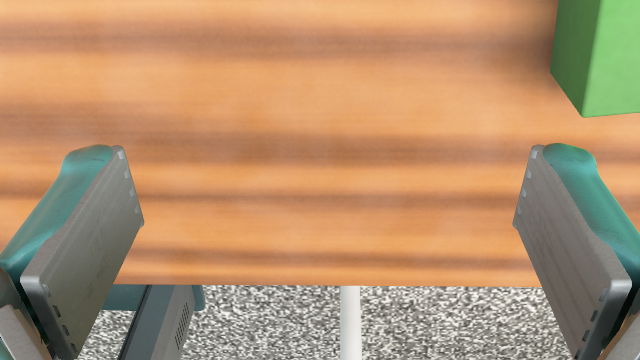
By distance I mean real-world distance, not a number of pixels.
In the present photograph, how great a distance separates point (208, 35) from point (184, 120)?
0.056 meters

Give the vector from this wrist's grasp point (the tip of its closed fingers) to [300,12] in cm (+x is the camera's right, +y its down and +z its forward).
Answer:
(-1.1, -8.6, 14.0)

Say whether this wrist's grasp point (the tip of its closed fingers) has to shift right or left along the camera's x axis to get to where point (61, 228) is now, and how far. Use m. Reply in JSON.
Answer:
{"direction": "left", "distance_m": 0.052}

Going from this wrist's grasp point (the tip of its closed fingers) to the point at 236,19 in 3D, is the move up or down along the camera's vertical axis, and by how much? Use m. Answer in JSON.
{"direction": "up", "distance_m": 0.083}

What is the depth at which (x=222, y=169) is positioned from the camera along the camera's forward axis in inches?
13.23

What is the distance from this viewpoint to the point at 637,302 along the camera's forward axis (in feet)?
0.302

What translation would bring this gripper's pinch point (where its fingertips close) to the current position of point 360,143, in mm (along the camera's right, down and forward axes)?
(23, -22, 185)

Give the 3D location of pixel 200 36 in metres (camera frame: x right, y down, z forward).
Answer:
(-0.063, -0.076, 0.285)

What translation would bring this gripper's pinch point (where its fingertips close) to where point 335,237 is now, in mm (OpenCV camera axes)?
(9, 38, 230)

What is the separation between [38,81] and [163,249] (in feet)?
0.449

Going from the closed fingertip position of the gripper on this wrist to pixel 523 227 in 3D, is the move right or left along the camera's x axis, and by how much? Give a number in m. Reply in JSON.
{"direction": "right", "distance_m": 0.048}

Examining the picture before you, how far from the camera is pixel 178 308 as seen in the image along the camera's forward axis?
1073 mm

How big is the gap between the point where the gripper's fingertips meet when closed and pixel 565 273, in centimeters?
5.8

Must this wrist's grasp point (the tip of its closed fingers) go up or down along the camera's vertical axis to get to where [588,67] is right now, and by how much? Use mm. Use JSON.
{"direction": "up", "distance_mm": 50}

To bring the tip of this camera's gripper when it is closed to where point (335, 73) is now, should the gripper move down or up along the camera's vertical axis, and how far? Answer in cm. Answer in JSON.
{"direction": "up", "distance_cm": 5.9}

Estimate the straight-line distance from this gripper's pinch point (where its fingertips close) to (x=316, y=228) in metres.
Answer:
0.228

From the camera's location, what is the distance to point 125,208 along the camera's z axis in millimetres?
132

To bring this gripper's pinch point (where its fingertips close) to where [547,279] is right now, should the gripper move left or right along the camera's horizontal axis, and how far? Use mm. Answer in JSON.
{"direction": "right", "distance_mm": 48}

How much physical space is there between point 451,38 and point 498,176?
3.81 inches

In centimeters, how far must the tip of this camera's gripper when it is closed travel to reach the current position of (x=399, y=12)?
16.7
